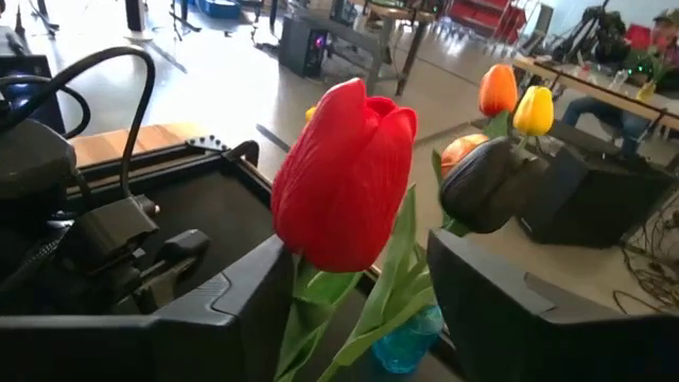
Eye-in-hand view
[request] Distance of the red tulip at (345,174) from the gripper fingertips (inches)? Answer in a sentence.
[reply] Measured from the fingertips, the red tulip at (345,174) is 1.2 inches away.
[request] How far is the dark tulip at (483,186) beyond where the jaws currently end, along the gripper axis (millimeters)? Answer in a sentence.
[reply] The axial distance from the jaws to the dark tulip at (483,186) is 43 millimeters.
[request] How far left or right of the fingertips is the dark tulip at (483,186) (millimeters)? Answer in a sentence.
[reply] Laterally, the dark tulip at (483,186) lies away from the gripper tips by 52 millimeters to the right.
